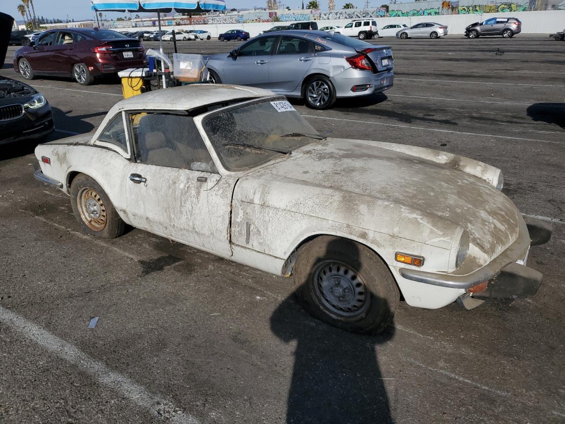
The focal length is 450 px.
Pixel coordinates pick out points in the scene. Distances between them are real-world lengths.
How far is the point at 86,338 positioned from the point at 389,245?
225 cm

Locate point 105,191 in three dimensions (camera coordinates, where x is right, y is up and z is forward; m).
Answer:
(-1.71, 0.20, 4.37)

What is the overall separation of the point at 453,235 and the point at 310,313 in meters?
1.25

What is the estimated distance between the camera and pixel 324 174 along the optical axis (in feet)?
11.7

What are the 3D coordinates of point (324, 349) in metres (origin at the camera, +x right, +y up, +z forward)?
(0.29, -0.95, 3.14)

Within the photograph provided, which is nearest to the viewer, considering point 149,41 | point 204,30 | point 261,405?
point 261,405

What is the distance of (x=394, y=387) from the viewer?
2.81 metres

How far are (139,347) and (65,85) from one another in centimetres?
1445

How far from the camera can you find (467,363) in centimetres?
299

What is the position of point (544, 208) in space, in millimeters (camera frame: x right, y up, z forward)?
(3024, 38, 5242)

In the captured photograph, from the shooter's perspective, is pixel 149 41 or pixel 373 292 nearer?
pixel 373 292

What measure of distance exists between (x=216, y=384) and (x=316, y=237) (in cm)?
117

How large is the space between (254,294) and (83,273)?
1646mm

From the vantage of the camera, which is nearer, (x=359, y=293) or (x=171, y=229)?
(x=359, y=293)

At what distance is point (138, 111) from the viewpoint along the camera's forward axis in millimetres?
4207

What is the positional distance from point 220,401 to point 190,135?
215cm

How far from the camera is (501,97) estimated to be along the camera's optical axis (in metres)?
12.0

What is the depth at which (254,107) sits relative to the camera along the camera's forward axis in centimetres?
422

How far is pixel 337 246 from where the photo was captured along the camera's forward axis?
307 centimetres

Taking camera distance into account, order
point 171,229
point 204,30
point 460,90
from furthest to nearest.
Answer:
point 204,30 → point 460,90 → point 171,229

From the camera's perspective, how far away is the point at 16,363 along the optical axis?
303cm

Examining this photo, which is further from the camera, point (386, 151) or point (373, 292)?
point (386, 151)

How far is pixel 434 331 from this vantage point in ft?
10.9
